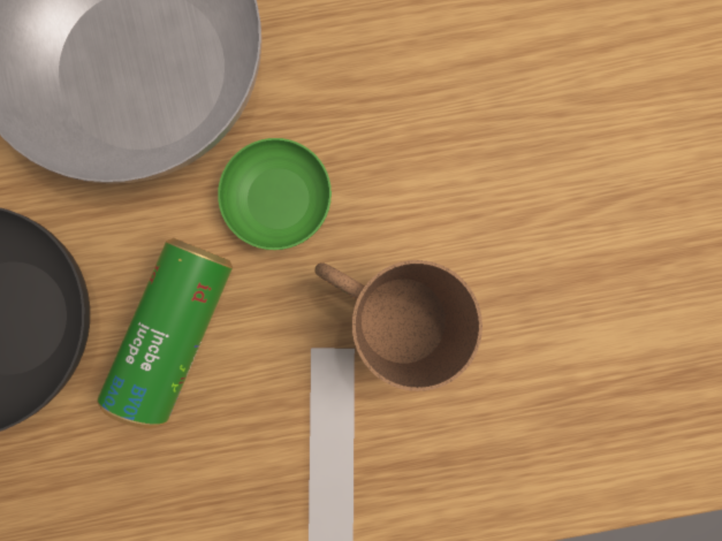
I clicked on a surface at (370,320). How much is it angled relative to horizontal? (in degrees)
Roughly 0°

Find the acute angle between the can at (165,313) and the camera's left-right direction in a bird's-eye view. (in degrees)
Roughly 68°

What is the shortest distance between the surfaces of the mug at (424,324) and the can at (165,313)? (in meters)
Roughly 0.068 m

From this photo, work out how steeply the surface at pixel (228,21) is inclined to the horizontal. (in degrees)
Roughly 38°

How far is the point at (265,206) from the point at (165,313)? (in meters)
Roughly 0.117 m

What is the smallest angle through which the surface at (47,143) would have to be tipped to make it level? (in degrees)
Roughly 49°

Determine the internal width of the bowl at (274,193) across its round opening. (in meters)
Roughly 0.085 m

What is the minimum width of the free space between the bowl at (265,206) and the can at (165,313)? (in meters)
Roughly 0.018 m

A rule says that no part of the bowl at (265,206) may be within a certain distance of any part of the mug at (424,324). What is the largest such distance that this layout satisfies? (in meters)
Roughly 0.030 m

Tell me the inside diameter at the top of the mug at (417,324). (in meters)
Roughly 0.077 m

